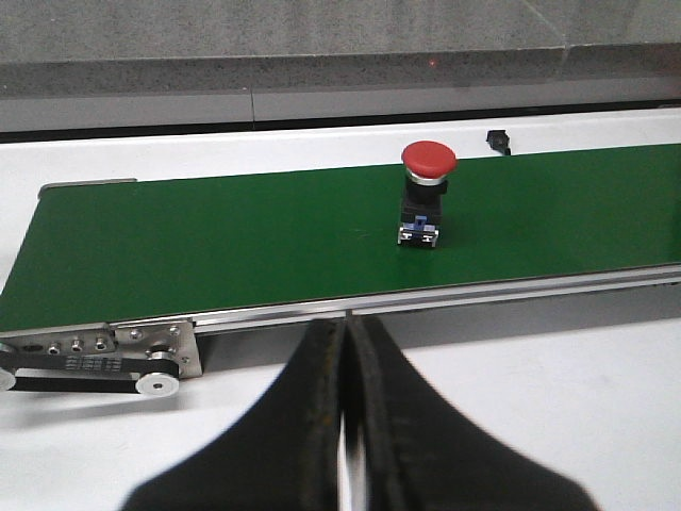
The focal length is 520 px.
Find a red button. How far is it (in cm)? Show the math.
Position in the image: (431, 160)
Edges: (402, 159), (457, 159)
Apparent size = 457 - 402 = 55 px
True size ≈ 3.7 cm
Depth = focal length · true size / apparent size = 520 · 3.7 / 55 = 35.0 cm
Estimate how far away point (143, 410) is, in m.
0.37
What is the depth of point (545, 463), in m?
0.35
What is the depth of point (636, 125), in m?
0.67
